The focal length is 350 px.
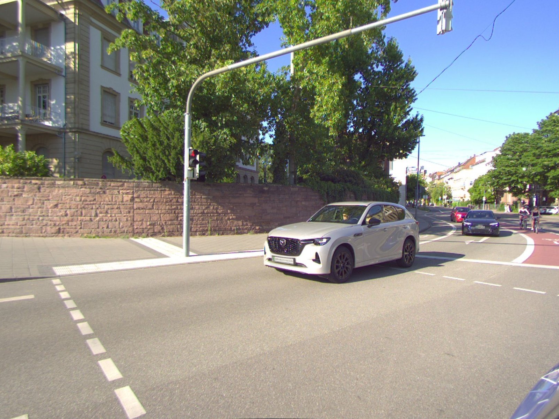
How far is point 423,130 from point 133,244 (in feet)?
91.3

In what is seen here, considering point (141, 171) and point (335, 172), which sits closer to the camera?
point (141, 171)

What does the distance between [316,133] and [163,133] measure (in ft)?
24.1

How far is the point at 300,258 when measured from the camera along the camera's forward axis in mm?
7077

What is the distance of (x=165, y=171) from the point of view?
14284 millimetres

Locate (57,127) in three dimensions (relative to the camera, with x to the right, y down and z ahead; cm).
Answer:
(-1607, -573, 2474)

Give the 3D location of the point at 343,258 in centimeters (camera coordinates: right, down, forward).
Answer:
(132, 97, 720)

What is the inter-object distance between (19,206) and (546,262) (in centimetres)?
1771

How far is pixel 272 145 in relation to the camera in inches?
698

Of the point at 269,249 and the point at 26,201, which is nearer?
the point at 269,249

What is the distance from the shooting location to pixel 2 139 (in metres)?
26.9

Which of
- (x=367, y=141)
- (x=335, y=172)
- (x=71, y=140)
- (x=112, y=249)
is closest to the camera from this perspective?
(x=112, y=249)

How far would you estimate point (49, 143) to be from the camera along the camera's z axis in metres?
25.4

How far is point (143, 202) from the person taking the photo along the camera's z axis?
14.4 metres

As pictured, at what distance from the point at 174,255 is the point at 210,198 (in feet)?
17.9

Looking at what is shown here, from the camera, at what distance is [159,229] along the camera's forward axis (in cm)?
1465

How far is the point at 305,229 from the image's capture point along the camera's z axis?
7243 mm

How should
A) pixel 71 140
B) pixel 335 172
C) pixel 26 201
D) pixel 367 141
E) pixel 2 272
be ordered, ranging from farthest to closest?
pixel 367 141 → pixel 71 140 → pixel 335 172 → pixel 26 201 → pixel 2 272

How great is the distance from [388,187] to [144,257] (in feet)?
65.5

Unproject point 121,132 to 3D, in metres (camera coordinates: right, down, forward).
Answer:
(-7.37, -3.45, 15.99)

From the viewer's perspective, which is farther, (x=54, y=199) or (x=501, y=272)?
(x=54, y=199)

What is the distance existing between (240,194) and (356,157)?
1747 centimetres

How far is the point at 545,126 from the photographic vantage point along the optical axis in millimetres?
54742
